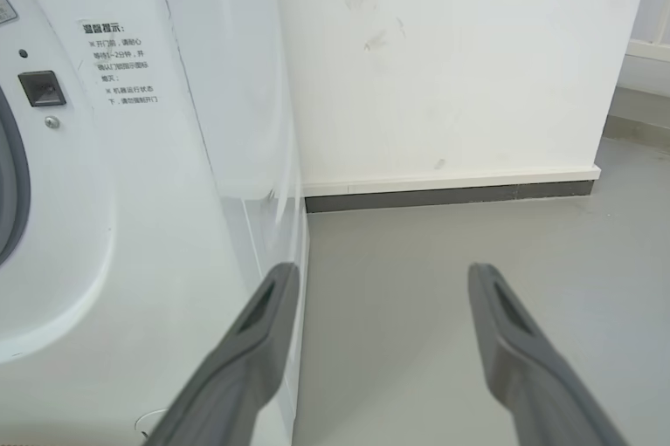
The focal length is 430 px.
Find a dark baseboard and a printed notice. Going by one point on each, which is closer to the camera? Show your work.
Dark baseboard: pixel (555, 188), depth ≈ 101.5 cm
Printed notice: pixel (116, 62), depth ≈ 25.2 cm
Compare the depths: 25.2 < 101.5
Closer to the camera: printed notice
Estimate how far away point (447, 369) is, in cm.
66.7
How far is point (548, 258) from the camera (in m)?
0.86
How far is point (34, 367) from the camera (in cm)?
40.9
